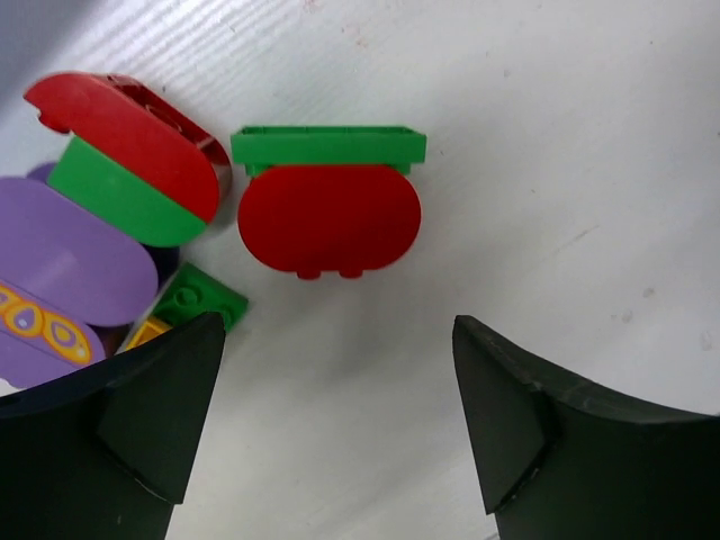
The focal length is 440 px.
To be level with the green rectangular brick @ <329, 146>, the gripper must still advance 41 mm.
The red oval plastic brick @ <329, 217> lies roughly 36 mm from the fingertips.
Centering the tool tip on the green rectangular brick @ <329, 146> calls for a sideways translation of 2 mm to the left.
